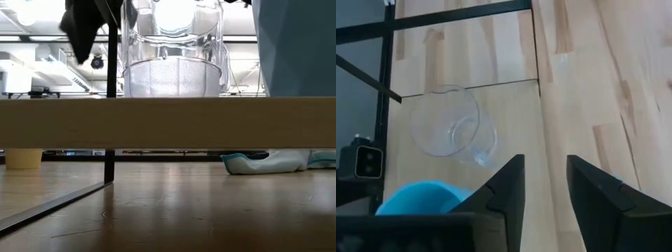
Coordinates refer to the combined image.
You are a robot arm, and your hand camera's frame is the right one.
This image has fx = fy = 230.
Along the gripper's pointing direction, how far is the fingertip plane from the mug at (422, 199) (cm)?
8.9 centimetres
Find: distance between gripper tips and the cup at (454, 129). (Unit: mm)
226 millimetres
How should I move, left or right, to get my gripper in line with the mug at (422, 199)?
Left
